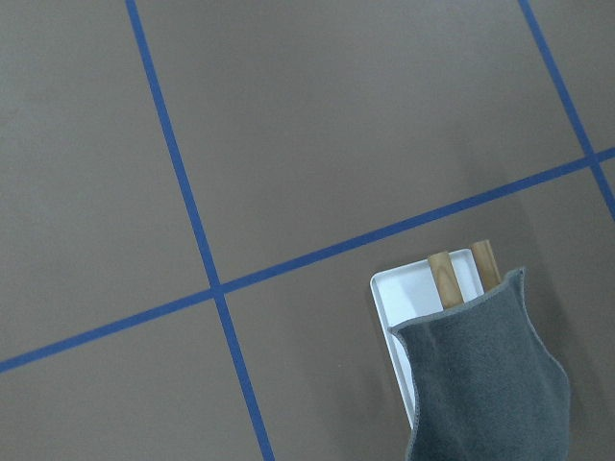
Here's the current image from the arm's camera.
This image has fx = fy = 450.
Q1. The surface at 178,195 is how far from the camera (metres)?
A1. Approximately 0.460 m

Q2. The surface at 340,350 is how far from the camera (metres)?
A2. Approximately 0.436 m

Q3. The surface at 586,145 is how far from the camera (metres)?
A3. Approximately 0.457 m

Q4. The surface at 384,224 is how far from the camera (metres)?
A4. Approximately 0.452 m

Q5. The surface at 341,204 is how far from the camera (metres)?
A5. Approximately 0.455 m

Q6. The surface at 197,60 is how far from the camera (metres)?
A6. Approximately 0.480 m

